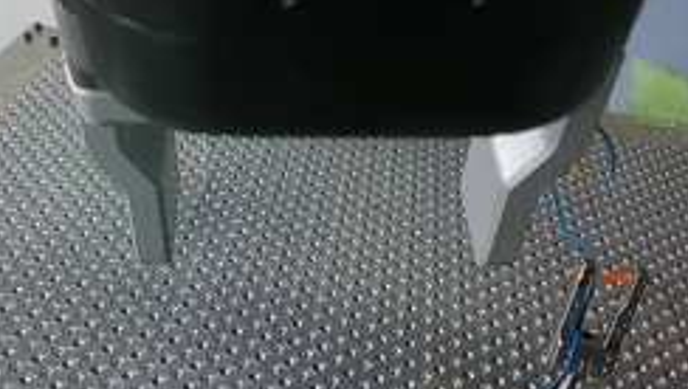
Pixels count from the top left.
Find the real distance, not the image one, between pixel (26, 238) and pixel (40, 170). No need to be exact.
4 inches
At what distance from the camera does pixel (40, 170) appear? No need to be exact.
29 inches
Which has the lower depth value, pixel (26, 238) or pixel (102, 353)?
pixel (102, 353)
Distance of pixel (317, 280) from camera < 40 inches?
yes
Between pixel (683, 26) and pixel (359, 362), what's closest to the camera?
pixel (359, 362)
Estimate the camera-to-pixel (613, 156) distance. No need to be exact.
34 inches
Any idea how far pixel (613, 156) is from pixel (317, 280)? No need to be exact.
15 inches
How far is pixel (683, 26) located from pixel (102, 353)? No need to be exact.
35 inches
